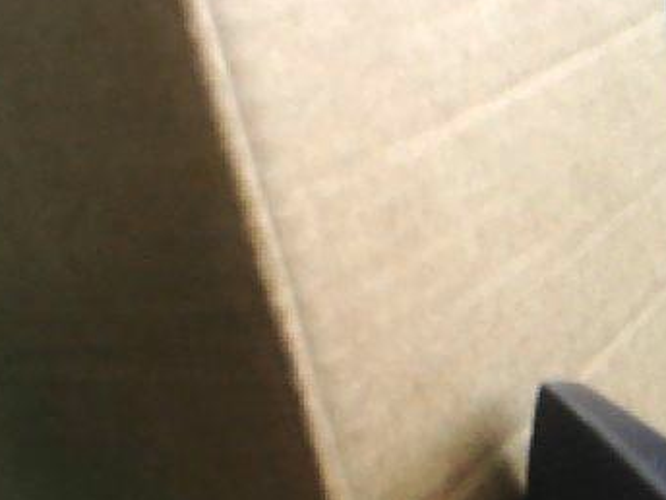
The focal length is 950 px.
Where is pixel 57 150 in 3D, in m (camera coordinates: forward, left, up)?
(0.104, 0.031, 0.011)

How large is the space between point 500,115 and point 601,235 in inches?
1.43

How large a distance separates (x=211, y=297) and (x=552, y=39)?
0.079 metres

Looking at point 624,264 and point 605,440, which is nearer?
point 605,440

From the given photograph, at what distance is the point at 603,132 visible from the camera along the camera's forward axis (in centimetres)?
16.5

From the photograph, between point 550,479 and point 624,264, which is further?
point 624,264

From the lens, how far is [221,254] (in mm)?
95

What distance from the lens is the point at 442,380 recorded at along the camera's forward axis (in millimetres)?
117

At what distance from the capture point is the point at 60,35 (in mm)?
97

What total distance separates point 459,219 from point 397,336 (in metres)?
0.021

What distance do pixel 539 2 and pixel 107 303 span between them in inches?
3.23

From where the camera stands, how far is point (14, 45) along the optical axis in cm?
10.2

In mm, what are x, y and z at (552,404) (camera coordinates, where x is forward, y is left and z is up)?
(116, -25, -18)

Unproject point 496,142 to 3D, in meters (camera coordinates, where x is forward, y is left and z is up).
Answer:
(0.133, -0.022, 0.015)

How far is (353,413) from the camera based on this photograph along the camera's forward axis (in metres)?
0.102

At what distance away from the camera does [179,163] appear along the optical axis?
9.4 cm

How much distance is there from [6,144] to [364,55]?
0.043 metres

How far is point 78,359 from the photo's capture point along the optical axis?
11.4 cm

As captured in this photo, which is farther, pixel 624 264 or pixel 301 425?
pixel 624 264

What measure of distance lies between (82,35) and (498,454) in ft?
0.240

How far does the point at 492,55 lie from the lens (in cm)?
13.4
